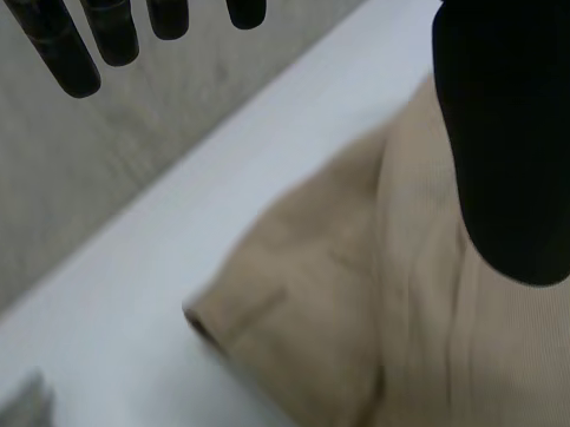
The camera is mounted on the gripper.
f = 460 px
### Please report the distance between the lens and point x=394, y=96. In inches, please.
Roughly 20.8 in

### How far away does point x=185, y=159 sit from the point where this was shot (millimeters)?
Roughly 706 mm

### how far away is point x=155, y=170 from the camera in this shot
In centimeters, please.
Roughly 68.9 cm

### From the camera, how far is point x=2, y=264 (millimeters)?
Roughly 571 mm

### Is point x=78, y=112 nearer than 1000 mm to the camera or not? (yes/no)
Yes

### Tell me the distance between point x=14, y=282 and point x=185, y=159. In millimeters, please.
Roughly 290 mm

